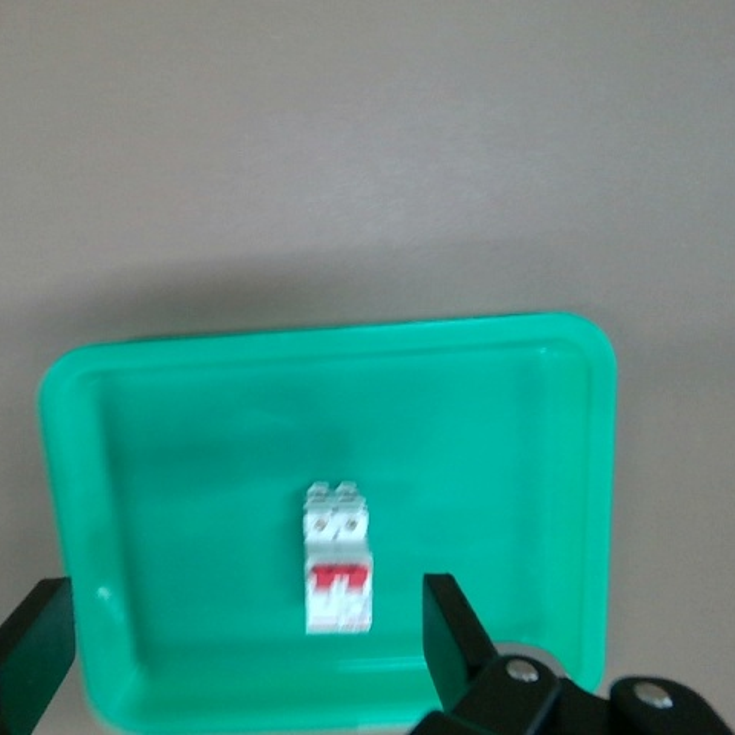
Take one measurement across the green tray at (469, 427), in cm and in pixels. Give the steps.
True size ~ 33.9 cm
Edge pixels: (63, 546), (610, 510)
Apparent size = sqrt((610 - 63)**2 + (546 - 510)**2) = 548 px
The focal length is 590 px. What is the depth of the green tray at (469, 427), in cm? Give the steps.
Depth = focal length * true size / apparent size = 590 * 33.9 / 548 = 36.5 cm
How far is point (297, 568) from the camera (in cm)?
39.4
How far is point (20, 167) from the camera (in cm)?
34.5
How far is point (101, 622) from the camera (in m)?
0.39
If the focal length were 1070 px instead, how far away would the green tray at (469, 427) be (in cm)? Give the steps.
Depth = focal length * true size / apparent size = 1070 * 33.9 / 548 = 66.2 cm
